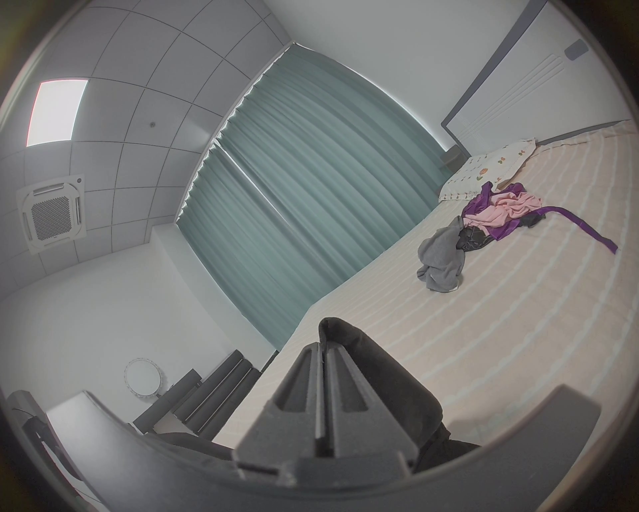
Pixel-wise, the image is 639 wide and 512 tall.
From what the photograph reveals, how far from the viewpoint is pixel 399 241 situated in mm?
1244

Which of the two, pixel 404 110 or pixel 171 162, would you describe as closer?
pixel 404 110

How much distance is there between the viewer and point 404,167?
4.677 ft

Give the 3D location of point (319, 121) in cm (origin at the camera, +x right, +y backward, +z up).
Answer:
(0.8, -150.7, 138.6)

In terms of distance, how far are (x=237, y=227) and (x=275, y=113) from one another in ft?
4.84

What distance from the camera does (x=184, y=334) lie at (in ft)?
6.30

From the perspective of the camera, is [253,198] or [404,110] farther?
[253,198]

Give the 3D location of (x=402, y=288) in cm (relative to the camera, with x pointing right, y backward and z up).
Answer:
(34.0, -65.1, -13.0)

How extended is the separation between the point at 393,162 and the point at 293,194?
1.07 meters

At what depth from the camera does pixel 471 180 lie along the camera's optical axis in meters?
0.66

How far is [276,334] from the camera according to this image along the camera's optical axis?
244.6 centimetres

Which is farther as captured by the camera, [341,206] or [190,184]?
[190,184]

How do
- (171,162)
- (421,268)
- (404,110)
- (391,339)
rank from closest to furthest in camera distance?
1. (391,339)
2. (421,268)
3. (404,110)
4. (171,162)

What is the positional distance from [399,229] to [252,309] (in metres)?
2.24

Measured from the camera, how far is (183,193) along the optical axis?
2.24 m

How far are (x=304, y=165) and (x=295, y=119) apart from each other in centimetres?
55.6

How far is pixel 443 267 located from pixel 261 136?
7.154 ft

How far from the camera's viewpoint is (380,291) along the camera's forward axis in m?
0.79

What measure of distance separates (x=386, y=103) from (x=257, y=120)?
1.46 metres

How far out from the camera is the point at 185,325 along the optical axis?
2011mm

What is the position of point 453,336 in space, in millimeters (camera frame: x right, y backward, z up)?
(292, -296, -173)

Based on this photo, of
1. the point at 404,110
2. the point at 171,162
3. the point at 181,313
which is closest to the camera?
the point at 404,110

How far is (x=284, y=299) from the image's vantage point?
2220 millimetres
